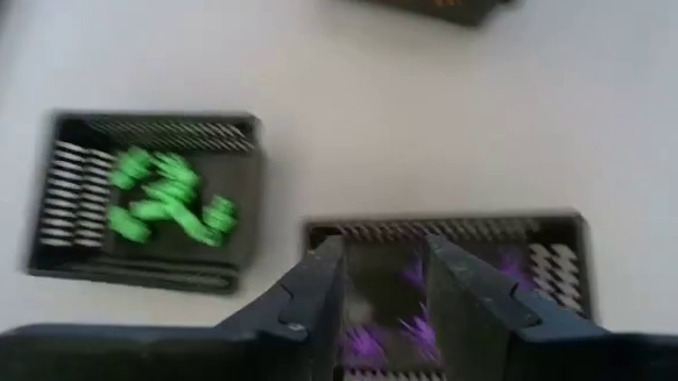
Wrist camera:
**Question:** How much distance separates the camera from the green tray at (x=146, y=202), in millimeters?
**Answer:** 280 mm or so.

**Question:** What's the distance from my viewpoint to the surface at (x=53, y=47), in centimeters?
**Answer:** Estimated at 33.0 cm.

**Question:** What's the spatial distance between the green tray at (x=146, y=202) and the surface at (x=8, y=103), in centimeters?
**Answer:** That's roughly 17.9 cm.

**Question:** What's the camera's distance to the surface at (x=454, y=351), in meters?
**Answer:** Roughly 0.078 m from the viewpoint.

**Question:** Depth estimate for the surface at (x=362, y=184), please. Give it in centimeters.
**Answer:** 27.3 cm from the camera.

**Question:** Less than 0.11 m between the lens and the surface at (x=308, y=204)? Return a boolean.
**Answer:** False

